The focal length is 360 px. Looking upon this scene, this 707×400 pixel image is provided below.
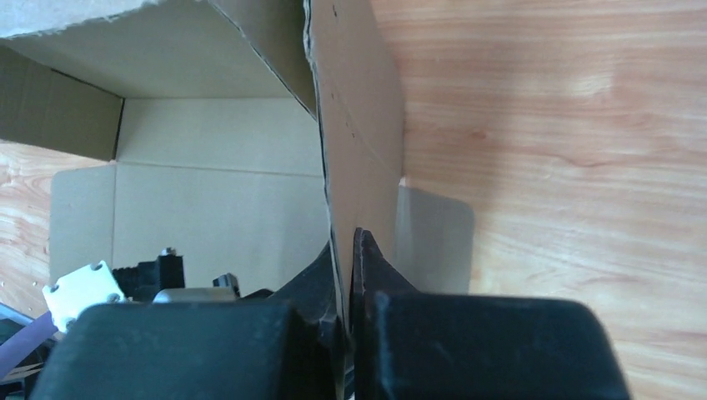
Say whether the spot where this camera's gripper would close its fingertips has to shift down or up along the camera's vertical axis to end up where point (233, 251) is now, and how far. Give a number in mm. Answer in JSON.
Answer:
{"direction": "down", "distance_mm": 28}

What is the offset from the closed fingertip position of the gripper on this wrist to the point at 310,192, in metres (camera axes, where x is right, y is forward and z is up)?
(-0.024, 0.127, 0.022)

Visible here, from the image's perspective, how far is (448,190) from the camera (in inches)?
9.30

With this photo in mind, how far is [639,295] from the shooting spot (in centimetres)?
19.4

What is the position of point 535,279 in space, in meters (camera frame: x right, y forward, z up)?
(0.113, 0.215, -0.049)

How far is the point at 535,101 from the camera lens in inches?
8.49

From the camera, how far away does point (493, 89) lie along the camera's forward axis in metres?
0.225

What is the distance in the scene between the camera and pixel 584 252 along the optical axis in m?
0.205

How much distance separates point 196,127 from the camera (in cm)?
31.8

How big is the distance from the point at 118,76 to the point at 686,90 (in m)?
0.376

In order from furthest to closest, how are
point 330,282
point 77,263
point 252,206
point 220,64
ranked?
point 77,263 → point 252,206 → point 220,64 → point 330,282

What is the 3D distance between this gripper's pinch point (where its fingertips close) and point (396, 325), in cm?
11.4

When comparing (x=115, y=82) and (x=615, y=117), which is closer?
(x=615, y=117)

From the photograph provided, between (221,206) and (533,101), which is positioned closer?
(533,101)

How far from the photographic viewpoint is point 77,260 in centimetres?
38.9

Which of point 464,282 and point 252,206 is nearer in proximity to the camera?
point 464,282

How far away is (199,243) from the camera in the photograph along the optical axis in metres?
0.321

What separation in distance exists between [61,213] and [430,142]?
0.421m

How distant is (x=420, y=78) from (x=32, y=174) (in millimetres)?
485

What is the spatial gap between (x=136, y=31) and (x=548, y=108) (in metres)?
0.245

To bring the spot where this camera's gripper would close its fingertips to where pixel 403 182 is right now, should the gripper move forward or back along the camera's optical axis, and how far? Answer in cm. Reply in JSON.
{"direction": "forward", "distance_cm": 9.9}

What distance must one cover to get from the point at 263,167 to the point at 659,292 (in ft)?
0.883

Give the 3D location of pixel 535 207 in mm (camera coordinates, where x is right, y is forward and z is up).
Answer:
(112, 215, -6)

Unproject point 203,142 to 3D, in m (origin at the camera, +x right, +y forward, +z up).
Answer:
(-0.130, 0.316, 0.050)

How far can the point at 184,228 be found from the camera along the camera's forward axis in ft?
1.073

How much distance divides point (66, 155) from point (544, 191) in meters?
0.489

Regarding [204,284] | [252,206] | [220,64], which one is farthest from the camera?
[204,284]
